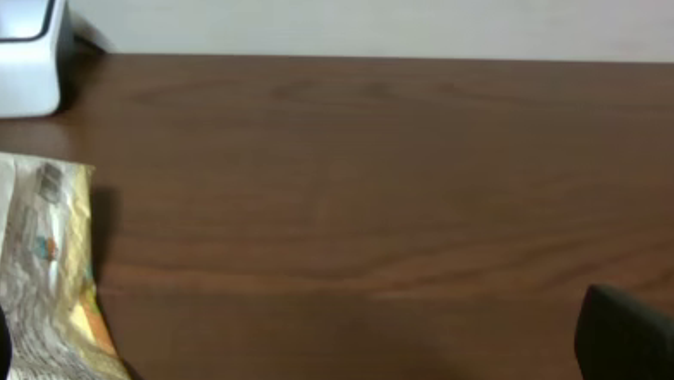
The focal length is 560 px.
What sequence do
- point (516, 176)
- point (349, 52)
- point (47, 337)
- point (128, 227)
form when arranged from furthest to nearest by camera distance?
point (349, 52) > point (516, 176) > point (128, 227) > point (47, 337)

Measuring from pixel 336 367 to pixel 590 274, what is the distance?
16.6 cm

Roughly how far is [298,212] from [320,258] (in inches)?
1.79

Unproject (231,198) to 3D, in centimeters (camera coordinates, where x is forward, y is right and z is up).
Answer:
(38.3, -7.3, -0.6)

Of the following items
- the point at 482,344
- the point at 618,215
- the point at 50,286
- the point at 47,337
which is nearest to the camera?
the point at 47,337

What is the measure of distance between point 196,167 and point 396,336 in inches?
7.77

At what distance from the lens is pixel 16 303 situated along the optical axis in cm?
25.0

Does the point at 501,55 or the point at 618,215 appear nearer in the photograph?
the point at 618,215

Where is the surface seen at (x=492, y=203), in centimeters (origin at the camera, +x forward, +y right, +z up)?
(39.7, 10.6, -0.9)

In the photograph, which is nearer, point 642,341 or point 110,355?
point 642,341

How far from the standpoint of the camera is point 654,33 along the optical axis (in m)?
0.59

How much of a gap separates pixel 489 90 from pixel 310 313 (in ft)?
1.07

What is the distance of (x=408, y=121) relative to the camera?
1.587 feet

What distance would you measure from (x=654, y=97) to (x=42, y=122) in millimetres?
556

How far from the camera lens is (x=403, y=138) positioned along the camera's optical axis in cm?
45.9

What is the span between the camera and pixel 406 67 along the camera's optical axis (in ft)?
1.88

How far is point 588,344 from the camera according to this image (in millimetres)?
99

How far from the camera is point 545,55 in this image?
600mm

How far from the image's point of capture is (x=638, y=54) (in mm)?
605

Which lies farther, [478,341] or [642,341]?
[478,341]

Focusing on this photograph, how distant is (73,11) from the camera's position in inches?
21.23

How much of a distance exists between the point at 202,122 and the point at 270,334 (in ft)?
0.75

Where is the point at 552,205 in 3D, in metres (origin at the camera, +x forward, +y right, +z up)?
(0.400, 0.147, -0.010)
